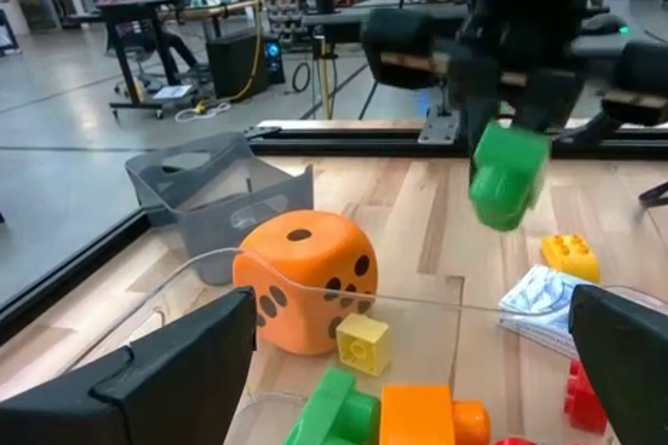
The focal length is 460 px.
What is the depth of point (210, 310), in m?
0.091
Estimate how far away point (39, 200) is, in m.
2.734
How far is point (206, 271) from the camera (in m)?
0.415
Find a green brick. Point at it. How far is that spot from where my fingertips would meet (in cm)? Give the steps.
Where the fingertips would meet: at (416, 305), depth ≈ 11.0 cm
Green brick: at (505, 178), depth ≈ 22.9 cm
Ahead = object depth − fingertip depth = 22.9 − 11.0 = 11.9 cm
Right of the fingertips ≈ 5.5 cm
Down from the fingertips ≈ -4.2 cm
Distance = √(ahead² + right² + down²) = √(11.9² + 5.5² + (-4.2)²) = 13.8 cm
